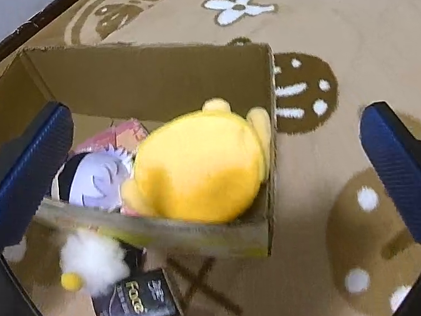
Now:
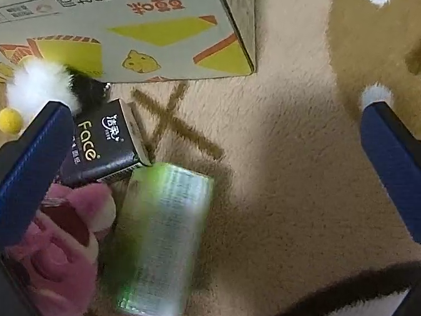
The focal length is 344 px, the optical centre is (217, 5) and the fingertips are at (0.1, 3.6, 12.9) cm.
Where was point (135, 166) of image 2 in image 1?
out of view
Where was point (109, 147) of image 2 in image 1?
[155, 304]
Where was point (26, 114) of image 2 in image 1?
[89, 281]
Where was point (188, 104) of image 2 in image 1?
[215, 275]
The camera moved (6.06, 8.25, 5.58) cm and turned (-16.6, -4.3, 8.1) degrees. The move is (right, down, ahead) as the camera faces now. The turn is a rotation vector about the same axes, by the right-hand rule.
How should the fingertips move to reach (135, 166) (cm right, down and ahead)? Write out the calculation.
In image 1: out of view, so can't triangulate
Depth ≈ 17.6 cm
Right of the camera ≈ -4.6 cm
Down from the camera ≈ 9.1 cm
Offset = (right, down, depth) - fingertips = (-4.6, 9.1, 17.6) - (0.1, 3.6, 12.9) = (-4.7, 5.5, 4.7) cm
Between the fingers? no
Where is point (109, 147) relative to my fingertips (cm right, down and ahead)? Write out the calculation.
In image 1: (155, 304)
Lens distortion: large, but it has little effect on this depth
Corrected for the turn = (155, 304) rotated by (16.6, 4.3, -8.1) degrees = (219, 163)
Disparity in x = 219 - 109 = 110 px
Pixels from centre = 219 - 217 = 2 px
Depth = (focal length × move right - pixels from centre × move ahead) / disparity = (344 × 6.06 - 2 × 5.58) / 110 = (2084.64 - 11.16) / 110 = 2073.48 / 110 = 18.8 cm
Right of the camera ≈ -6.5 cm
Down from the camera ≈ 8.6 cm
Offset = (right, down, depth) - fingertips = (-6.5, 8.6, 18.8) - (0.1, 3.6, 12.9) = (-6.6, 5.0, 5.9) cm
Between the fingers? no
